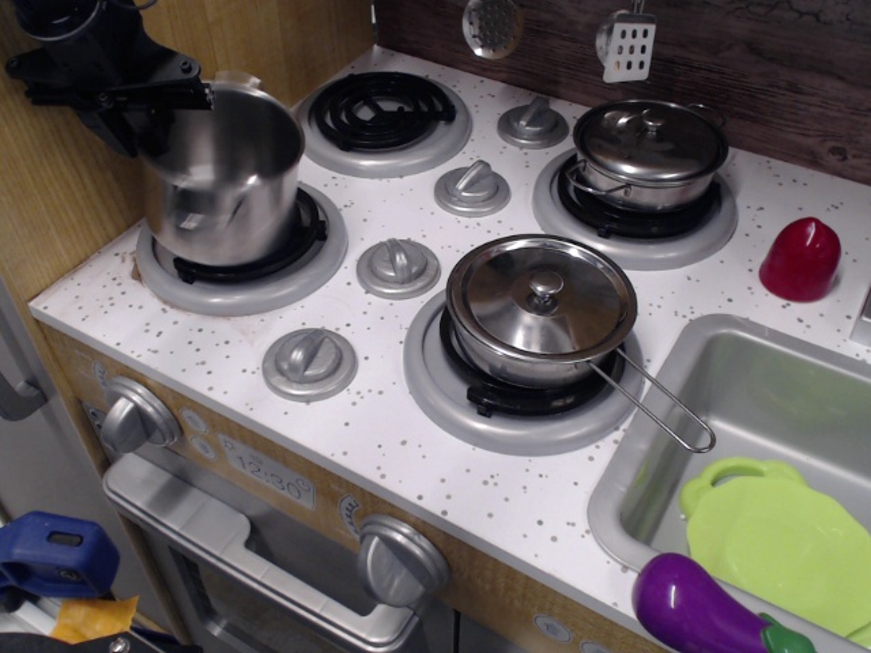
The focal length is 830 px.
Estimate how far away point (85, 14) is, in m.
0.380
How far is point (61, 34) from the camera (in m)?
0.377
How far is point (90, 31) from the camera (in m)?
0.382
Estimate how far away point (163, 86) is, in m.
0.440
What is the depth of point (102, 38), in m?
0.397
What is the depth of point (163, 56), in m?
0.425
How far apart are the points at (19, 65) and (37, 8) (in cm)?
7.1
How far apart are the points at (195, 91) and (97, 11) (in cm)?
6.7
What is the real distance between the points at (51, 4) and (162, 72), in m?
0.063
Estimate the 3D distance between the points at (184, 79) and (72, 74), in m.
0.054
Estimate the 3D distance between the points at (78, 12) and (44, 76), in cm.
6.2
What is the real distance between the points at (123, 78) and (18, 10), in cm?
5.4
